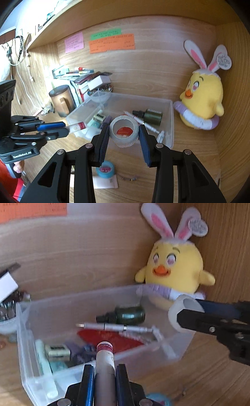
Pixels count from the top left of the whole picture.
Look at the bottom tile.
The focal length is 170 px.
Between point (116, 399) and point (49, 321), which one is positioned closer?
point (116, 399)

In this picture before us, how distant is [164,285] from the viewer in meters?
0.375

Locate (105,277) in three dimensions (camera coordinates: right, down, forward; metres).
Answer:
(-0.048, -0.069, 0.438)

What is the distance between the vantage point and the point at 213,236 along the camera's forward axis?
37.4 cm

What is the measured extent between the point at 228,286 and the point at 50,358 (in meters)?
0.407

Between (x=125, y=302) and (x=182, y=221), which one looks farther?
(x=182, y=221)

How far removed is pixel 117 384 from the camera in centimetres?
9.5

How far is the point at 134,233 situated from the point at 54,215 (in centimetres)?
20.4

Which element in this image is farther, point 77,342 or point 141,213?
point 141,213

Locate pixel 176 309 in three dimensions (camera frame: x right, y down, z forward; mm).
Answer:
(53, 4, 172)

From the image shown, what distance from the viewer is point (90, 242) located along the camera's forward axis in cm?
37.2

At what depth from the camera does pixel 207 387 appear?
0.791ft

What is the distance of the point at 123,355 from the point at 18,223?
30.9cm

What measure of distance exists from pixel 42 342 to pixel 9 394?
106 millimetres

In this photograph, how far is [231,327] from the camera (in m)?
0.120

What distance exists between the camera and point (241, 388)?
0.789 ft

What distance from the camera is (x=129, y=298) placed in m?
0.361
